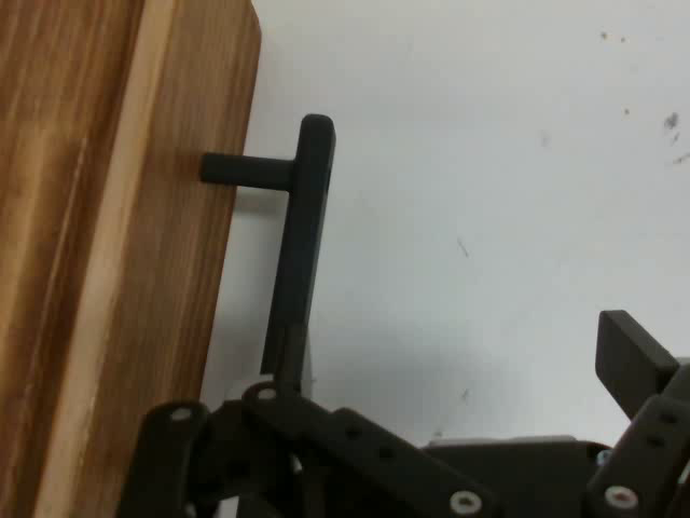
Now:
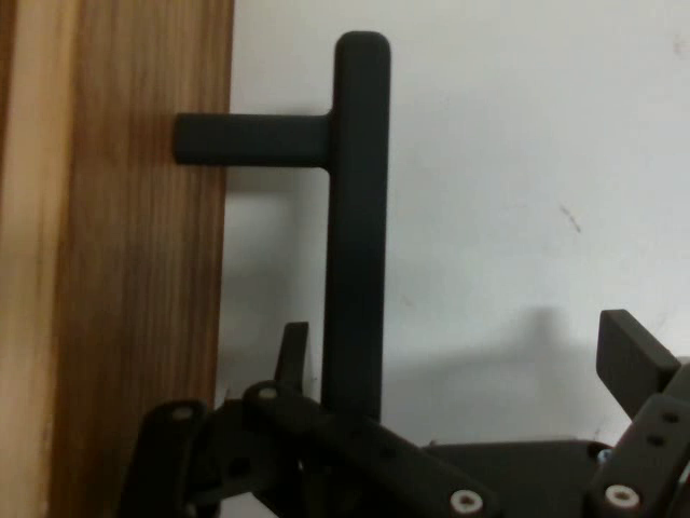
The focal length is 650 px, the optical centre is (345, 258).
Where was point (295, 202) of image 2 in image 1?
[280, 218]
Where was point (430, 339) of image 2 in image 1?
[360, 318]
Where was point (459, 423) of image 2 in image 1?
[373, 377]
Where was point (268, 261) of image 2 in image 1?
[257, 256]
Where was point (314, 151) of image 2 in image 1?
[283, 180]
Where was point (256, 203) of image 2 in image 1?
[253, 217]
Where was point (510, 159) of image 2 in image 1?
[427, 203]
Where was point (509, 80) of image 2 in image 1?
[432, 151]
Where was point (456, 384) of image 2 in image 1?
[374, 350]
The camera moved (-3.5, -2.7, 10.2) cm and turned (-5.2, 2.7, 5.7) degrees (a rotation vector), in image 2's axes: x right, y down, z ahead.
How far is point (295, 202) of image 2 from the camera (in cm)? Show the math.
Same point in image 1: (280, 218)
Lens distortion: small
With the camera's turn undone = (280, 218) rotated by (5.2, -2.7, -5.7) degrees = (241, 166)
Parallax in x = 241 − 295 = -54 px
Pixels from centre = 241 − 345 = -104 px
Depth = (focal length × move right − pixels from centre × move ahead) ÷ parallax = (650 × (-3.5) − (-104) × 10.2) ÷ (-54) = (-2275 − (-1060.8)) ÷ (-54) = -1214.2 ÷ (-54) = 22.5 cm
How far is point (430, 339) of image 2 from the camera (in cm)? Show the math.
Same point in image 1: (360, 318)
Lens distortion: small
With the camera's turn undone = (360, 318) rotated by (5.2, -2.7, -5.7) degrees = (332, 259)
Parallax in x = 332 − 430 = -98 px
Pixels from centre = 332 − 345 = -13 px
Depth = (focal length × move right − pixels from centre × move ahead) ÷ parallax = (650 × (-3.5) − (-13) × 10.2) ÷ (-98) = (-2275 − (-132.6)) ÷ (-98) = -2142.4 ÷ (-98) = 21.9 cm
